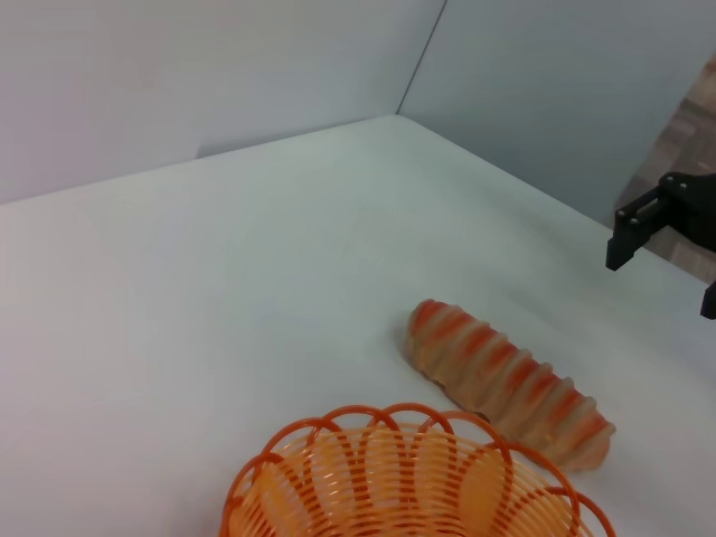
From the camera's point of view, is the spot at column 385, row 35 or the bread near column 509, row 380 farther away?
The spot at column 385, row 35.
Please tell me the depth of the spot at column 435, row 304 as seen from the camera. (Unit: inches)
Roughly 17 in.
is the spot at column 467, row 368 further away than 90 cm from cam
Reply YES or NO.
NO.
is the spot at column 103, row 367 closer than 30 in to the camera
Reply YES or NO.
YES.
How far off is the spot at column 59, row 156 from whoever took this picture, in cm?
Roughly 43 cm.
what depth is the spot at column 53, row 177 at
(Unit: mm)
Roughly 433 mm.
